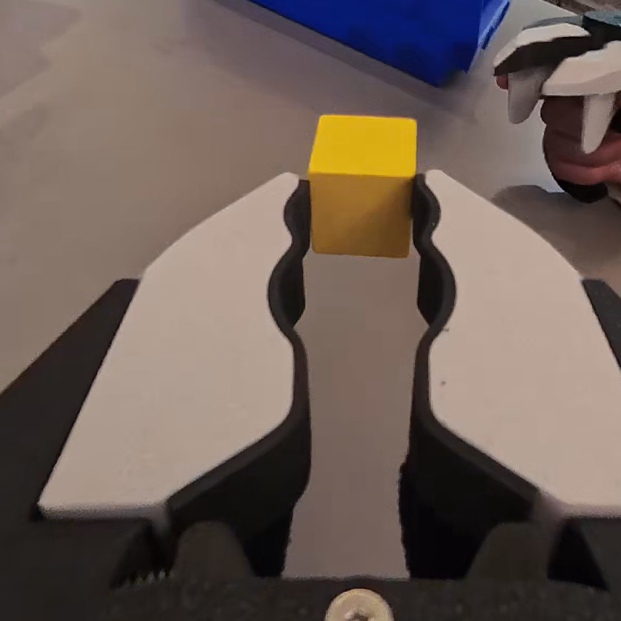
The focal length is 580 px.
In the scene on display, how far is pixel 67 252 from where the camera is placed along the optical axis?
12.05 inches

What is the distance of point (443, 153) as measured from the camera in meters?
0.425

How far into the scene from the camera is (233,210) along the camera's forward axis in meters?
0.111

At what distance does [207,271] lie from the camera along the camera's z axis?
98mm

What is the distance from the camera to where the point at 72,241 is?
0.311 metres

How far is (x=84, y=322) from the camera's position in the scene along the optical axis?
9.0 centimetres

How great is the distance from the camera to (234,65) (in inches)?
17.27

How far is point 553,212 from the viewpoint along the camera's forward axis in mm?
408

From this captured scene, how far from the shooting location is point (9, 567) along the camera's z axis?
6.5 centimetres

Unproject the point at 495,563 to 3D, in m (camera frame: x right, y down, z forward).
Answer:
(0.018, 0.024, 0.060)
